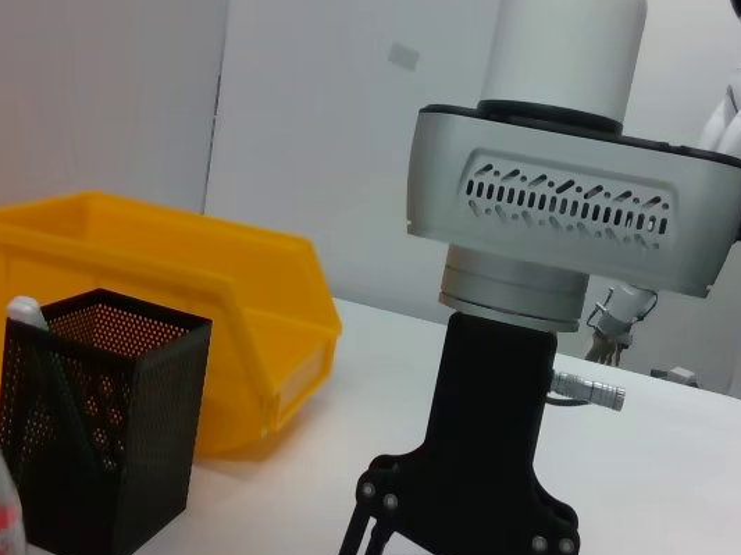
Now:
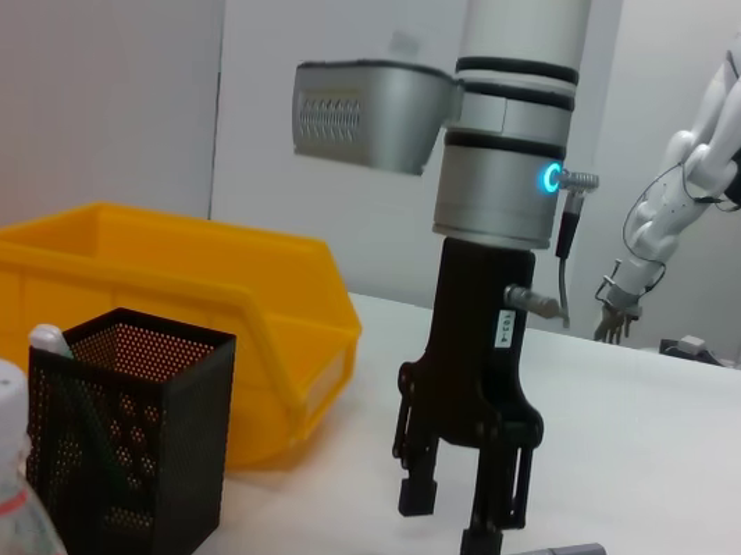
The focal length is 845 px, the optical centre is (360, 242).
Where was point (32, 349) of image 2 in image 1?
[9, 320]
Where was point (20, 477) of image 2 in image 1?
out of view
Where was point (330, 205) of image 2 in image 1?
[321, 210]
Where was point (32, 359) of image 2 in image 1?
[9, 330]
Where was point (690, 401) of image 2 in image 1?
[665, 419]
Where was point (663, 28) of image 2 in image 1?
[667, 61]
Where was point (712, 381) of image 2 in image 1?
[689, 402]
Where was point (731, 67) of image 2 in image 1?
[731, 102]
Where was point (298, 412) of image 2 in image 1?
[271, 402]
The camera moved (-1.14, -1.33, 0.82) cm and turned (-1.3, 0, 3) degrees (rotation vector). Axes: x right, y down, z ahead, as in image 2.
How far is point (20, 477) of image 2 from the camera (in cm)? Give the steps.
Match in image 1: out of view, so can't triangulate
Depth ≈ 20.5 cm
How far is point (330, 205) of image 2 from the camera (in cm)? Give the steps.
Match in image 1: (321, 210)
Lens distortion: small
Without the rotation = (321, 210) rotated by (1.3, 0, -3) degrees = (319, 193)
Shift in y = 193 - 205 = -12 px
Pixels from centre = 193 - 242 = -49 px
Depth = (focal length * move down - pixels from centre * move ahead) / shift = (845 * (-1.33) - (-49) * 0.82) / (-12) = (-1123.85 - (-40.18)) / (-12) = -1083.67 / (-12) = 90.3 cm
